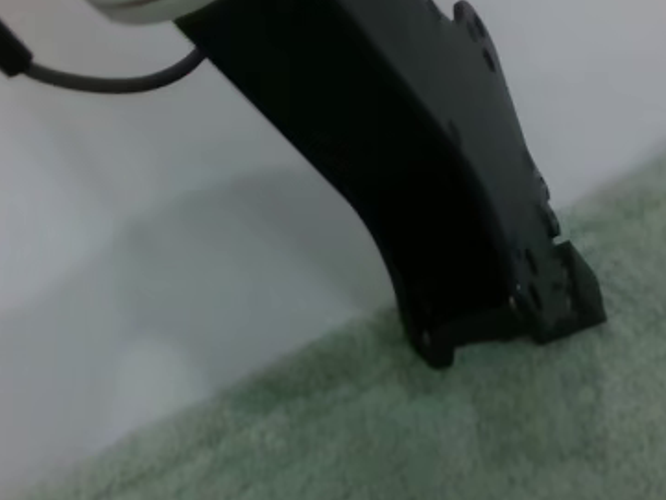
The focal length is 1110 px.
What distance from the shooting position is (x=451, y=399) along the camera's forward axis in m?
0.272

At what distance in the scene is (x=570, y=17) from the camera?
397mm

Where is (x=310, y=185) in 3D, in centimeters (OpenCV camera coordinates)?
(-0.7, -2.0, 33.8)

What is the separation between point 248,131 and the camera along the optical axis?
1.174 ft

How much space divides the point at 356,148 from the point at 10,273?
5.39 inches

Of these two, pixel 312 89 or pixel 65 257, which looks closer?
pixel 312 89

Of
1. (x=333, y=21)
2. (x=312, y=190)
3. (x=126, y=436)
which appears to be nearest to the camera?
(x=333, y=21)

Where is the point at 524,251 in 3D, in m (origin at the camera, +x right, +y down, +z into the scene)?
(0.043, 0.000, 0.251)

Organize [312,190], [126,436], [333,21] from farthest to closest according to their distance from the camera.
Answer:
[312,190] > [126,436] > [333,21]

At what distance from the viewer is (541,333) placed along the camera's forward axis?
270 mm

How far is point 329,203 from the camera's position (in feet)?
1.086

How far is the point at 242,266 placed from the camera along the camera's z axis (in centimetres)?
31.3

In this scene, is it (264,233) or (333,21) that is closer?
(333,21)

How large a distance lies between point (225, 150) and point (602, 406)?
0.479 ft

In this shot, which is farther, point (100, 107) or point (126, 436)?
point (100, 107)

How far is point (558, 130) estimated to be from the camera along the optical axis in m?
0.352

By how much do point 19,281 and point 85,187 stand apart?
41 mm

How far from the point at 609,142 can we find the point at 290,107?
164mm

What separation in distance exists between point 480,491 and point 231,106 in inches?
6.60

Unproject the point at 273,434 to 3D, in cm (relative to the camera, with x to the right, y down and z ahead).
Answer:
(-1.4, 4.4, 26.7)

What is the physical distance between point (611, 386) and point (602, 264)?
41 millimetres

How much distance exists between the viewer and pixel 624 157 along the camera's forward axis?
13.37 inches

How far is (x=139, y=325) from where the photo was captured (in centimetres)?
29.9
